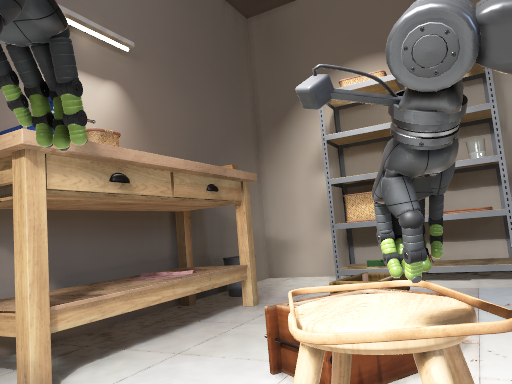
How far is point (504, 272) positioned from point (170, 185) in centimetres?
248.1

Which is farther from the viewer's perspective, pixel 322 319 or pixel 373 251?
pixel 373 251

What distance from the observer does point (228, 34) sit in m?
3.743

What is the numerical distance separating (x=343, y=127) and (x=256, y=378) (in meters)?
2.747

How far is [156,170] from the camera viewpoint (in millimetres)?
1817

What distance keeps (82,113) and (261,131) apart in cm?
366.6

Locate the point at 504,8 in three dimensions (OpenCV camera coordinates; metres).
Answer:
(0.175, -0.129, 0.286)

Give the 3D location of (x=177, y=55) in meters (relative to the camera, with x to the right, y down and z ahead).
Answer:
(-0.583, -1.013, 3.012)

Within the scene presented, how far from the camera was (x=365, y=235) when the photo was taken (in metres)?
3.441

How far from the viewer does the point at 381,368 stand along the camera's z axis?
1.064 metres

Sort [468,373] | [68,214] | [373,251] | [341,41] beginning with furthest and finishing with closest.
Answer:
[341,41] → [373,251] → [68,214] → [468,373]

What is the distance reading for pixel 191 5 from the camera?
3261mm

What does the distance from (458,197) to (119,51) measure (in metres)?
2.636

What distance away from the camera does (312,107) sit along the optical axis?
356 millimetres

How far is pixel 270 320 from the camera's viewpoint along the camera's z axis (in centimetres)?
122.6

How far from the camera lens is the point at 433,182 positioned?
416mm

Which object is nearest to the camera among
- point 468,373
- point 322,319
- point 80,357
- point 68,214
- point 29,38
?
point 29,38

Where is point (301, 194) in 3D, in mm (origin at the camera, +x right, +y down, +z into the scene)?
(419, 23, 3739)

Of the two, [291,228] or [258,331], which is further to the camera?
[291,228]

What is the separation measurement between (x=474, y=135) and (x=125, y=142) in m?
2.536

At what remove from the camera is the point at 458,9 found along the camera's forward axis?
0.294 metres

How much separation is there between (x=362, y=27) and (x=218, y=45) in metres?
1.269

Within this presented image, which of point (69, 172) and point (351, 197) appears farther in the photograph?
point (351, 197)
